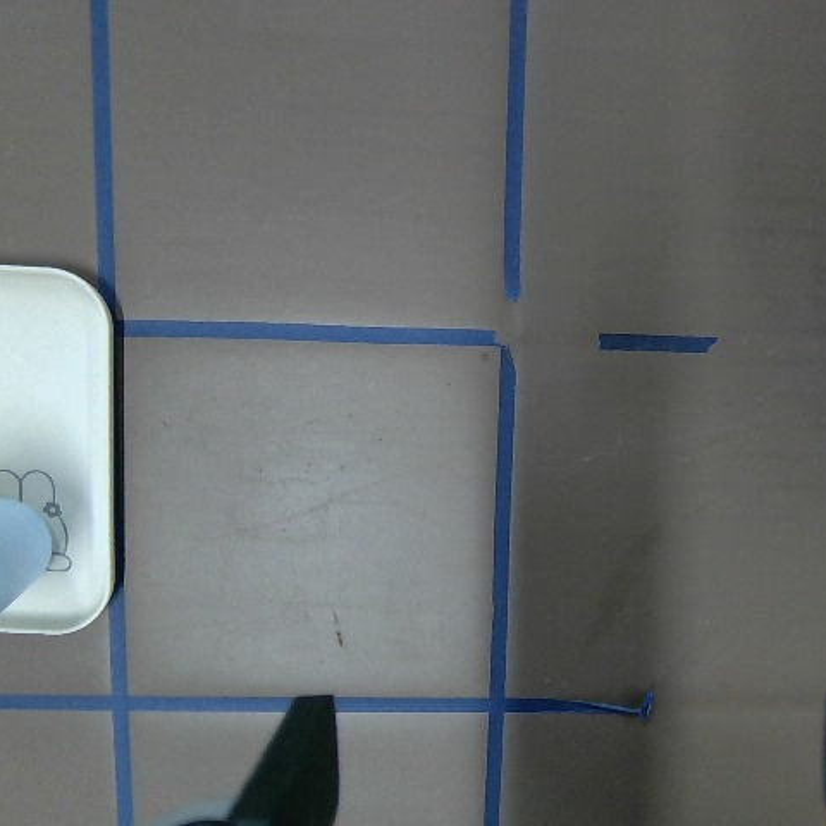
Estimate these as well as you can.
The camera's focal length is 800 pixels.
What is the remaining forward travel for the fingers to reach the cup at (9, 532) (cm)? Ignoring sideways offset, the cup at (9, 532) is ahead of the fingertips along the gripper's axis by 28.0 cm.
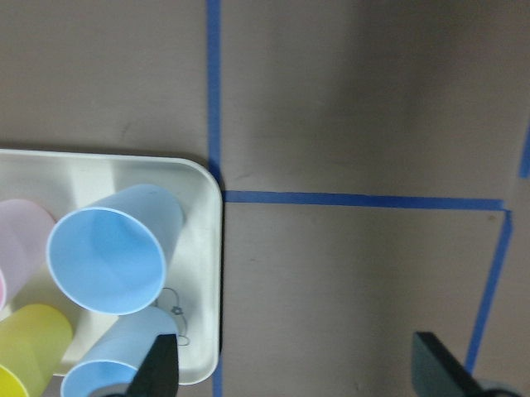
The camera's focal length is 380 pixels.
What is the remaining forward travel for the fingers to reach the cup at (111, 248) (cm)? Ignoring sideways offset, the cup at (111, 248) is ahead of the fingertips along the gripper's axis by 12.8 cm.
